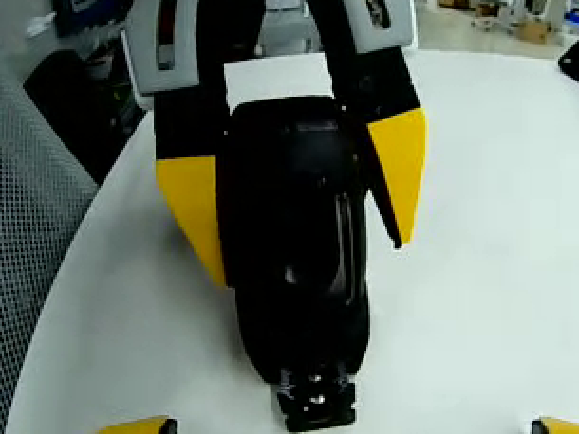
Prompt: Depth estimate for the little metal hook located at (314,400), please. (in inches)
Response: 4.9 in.

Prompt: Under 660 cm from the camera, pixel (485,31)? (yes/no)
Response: Yes.

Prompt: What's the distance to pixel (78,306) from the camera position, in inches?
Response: 7.0 in.

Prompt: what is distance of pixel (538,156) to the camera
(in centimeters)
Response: 25.3 cm.

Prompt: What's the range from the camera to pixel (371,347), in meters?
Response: 0.150 m.

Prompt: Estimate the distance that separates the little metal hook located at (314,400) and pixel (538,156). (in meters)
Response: 0.242 m.

